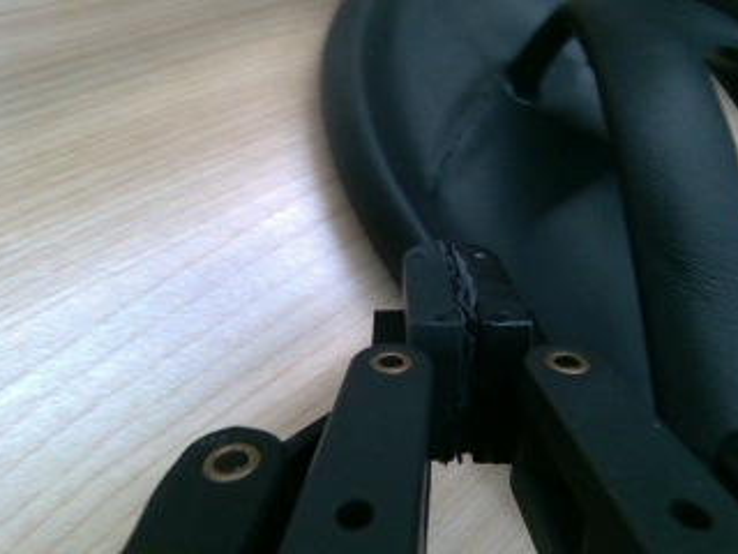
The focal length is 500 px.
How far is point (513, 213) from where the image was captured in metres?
0.143

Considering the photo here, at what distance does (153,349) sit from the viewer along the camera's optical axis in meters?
0.122

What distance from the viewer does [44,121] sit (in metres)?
0.132

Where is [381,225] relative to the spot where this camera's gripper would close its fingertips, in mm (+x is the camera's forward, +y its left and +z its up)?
(26, 13, 16)

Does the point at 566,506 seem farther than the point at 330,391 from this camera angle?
No

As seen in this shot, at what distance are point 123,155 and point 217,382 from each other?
0.064m

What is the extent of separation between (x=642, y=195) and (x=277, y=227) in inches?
3.57

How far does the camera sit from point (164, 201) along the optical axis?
0.133 m

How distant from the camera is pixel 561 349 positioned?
0.075m

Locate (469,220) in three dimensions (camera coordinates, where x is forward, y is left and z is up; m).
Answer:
(0.136, -0.028, 0.015)

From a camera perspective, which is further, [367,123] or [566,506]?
[367,123]

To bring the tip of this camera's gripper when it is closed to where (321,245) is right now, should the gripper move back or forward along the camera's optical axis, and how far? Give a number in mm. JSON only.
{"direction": "forward", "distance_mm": 30}

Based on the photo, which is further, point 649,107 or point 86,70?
point 86,70

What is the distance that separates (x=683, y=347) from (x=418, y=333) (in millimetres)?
63

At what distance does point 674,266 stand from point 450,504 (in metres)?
0.080

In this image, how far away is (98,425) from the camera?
115mm

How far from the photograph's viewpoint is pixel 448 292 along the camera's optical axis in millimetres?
86

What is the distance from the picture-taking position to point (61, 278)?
12.2 centimetres

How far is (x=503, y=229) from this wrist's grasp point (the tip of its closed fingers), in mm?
39

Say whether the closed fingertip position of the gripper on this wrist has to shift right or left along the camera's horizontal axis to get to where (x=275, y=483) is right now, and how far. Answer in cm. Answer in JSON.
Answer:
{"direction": "left", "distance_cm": 2.7}

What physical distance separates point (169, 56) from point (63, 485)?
0.373 ft

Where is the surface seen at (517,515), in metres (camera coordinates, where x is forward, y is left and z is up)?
(0.132, -0.040, -0.064)

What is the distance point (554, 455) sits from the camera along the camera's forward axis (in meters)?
0.063

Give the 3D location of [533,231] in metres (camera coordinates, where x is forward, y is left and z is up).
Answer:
(0.142, -0.048, 0.013)

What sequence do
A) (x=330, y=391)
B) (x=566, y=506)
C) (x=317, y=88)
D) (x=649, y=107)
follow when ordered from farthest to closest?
(x=317, y=88), (x=330, y=391), (x=649, y=107), (x=566, y=506)

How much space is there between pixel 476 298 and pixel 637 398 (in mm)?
29

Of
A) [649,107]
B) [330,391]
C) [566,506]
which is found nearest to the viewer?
[566,506]
